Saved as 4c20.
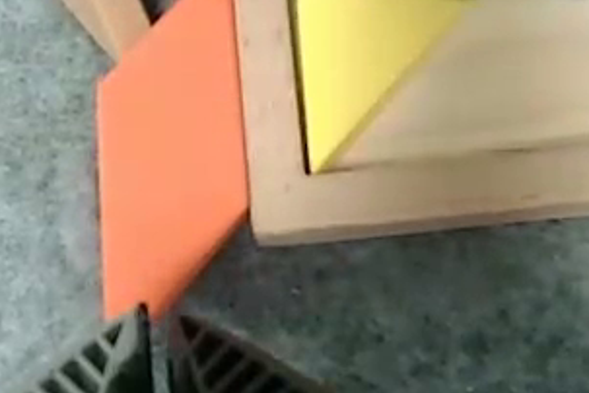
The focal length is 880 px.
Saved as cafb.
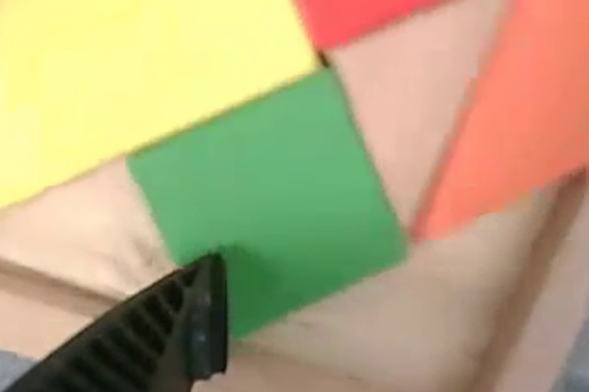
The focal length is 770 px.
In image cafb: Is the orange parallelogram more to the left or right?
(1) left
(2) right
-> (2) right
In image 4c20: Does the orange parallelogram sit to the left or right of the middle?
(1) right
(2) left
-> (2) left
